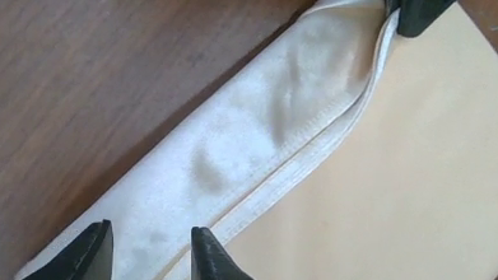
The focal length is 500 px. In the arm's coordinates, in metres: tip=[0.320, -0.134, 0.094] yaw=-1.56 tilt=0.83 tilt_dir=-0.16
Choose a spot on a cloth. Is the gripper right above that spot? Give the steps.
Cloth: pixel (380, 232)
Where the gripper would land: (123, 203)
Gap right in the image ~ 0.133 m
Gap up in the image ~ -0.018 m
Image right, in the arm's axes = (cos(yaw), sin(yaw)) = (cos(-1.56), sin(-1.56)) = (0.011, -1.000)
Image up, in the arm's axes = (-sin(yaw), cos(yaw)) = (1.000, 0.011)
Move = gap right * image right + gap up * image up = 0.133 * (0.011, -1.000) + (-0.018) * (1.000, 0.011) = (-0.017, -0.133) m
Target = tip + move = (0.320, -0.134) + (-0.017, -0.133) = (0.303, -0.267) m
Length of the move = sqrt((-0.017)**2 + (-0.133)**2) = 0.134 m
Lined up (within 0.02 m)? 0.134 >= 0.02, so no
